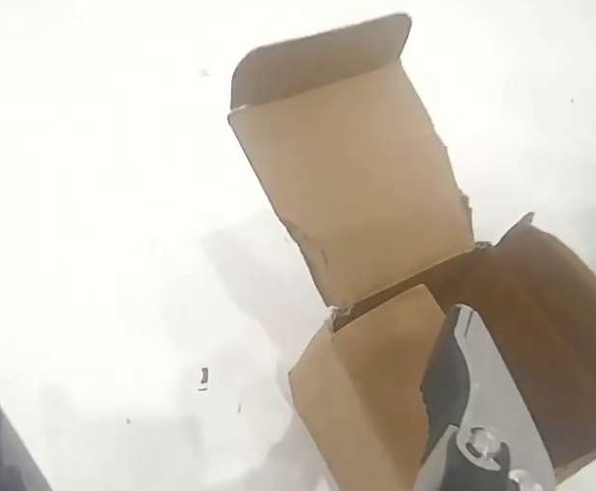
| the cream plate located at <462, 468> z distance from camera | No cream plate in this image. |
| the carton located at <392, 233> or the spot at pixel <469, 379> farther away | The carton located at <392, 233>. |
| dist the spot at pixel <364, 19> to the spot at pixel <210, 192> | 189 mm. |
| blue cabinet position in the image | No blue cabinet in this image. |
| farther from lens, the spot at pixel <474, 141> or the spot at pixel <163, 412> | The spot at pixel <474, 141>. |
